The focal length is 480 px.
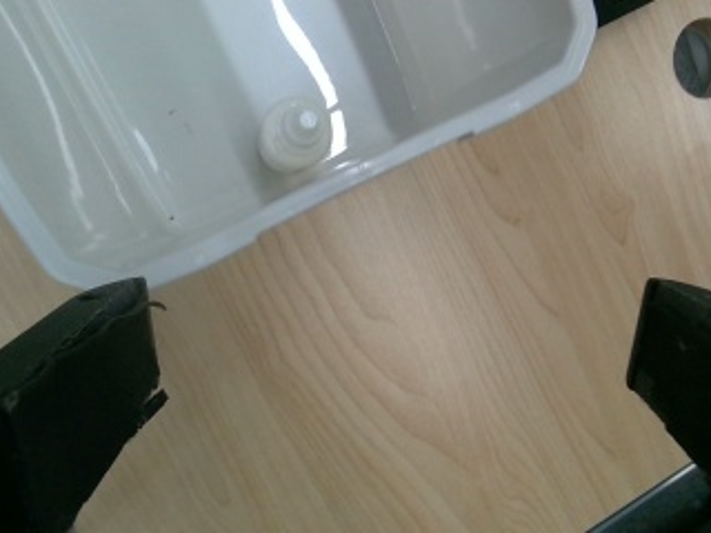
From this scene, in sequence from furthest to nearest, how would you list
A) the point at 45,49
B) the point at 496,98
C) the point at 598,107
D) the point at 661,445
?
1. the point at 661,445
2. the point at 598,107
3. the point at 45,49
4. the point at 496,98

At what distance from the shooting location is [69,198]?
23.6 centimetres

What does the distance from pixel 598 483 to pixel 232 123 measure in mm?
323

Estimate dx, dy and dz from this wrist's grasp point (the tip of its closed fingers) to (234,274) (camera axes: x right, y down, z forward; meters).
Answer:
(-0.073, -0.002, 0.145)

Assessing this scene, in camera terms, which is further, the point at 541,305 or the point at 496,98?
the point at 541,305

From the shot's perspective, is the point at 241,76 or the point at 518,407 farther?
the point at 518,407

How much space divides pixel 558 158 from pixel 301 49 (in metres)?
0.163

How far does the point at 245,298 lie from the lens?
260 mm

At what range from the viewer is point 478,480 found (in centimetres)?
30.2

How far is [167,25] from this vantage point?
237 millimetres

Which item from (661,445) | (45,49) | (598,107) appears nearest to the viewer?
(45,49)

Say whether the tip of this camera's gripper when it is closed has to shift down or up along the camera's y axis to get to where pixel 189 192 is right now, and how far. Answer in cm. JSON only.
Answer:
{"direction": "up", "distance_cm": 4.5}

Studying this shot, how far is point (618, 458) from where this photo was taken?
323 millimetres

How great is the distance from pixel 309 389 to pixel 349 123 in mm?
149

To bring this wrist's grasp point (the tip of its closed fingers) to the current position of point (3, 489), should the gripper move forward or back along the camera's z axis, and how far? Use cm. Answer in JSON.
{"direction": "back", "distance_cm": 5.6}

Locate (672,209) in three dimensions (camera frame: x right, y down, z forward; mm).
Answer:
(205, -37, 312)

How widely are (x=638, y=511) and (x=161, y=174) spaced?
1.216ft

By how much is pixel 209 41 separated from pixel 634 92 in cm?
25.1

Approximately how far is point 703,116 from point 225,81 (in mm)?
297

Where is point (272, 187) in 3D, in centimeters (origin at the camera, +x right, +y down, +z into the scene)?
(-4.4, -4.2, 25.5)

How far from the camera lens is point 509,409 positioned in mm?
302

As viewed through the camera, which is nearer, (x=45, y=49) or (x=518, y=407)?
(x=45, y=49)

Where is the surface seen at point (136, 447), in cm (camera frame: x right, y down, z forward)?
(-11.7, 9.7, 25.6)

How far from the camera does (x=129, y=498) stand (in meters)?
0.258

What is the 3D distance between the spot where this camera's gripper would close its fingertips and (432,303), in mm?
175

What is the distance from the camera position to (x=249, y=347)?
10.37 inches

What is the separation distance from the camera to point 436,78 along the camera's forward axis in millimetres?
257
